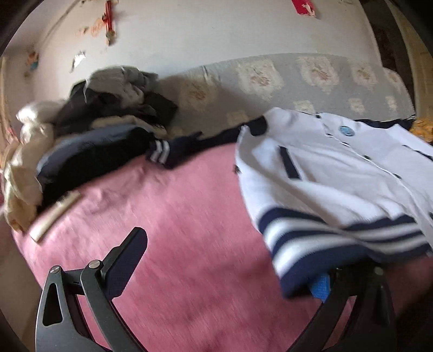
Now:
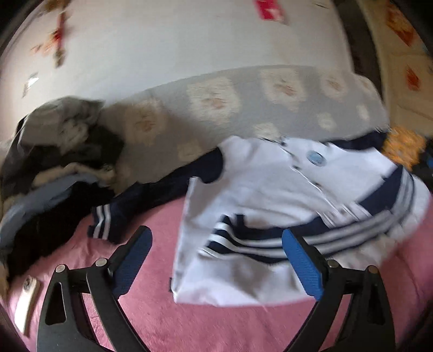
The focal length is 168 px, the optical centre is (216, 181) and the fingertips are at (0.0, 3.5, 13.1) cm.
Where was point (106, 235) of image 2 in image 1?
[164, 160]
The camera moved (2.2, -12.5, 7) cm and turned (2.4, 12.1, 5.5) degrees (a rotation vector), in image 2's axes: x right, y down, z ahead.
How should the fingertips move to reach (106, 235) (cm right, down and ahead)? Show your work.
Match in image 1: (164, 160)
Lens distortion: too large to triangulate
Estimated depth ≈ 26.9 cm
Right of the camera ≈ -21.9 cm
Down from the camera ≈ 10.8 cm
Offset = (right, down, depth) − fingertips = (-21.9, 10.8, 26.9) − (0.0, 3.5, 13.1) = (-21.9, 7.3, 13.8) cm
If I closed now, would that point be between the fingertips? no
